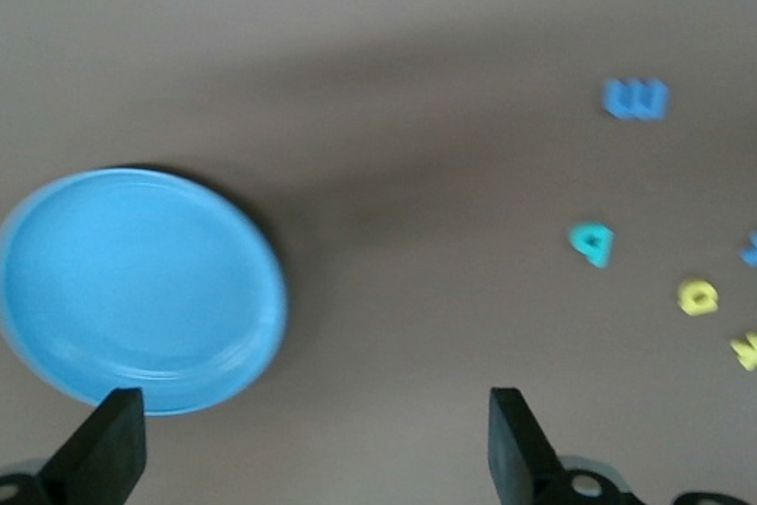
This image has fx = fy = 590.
- Looking at this photo, what's the depth of the blue plate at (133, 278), in millimeters? A rough figure will do.
- Approx. 421 millimeters
- How far laterally do the gripper fingers have to travel to be aligned with the blue plate, in millimeters? A rough figure will do.
- Left 150 millimeters
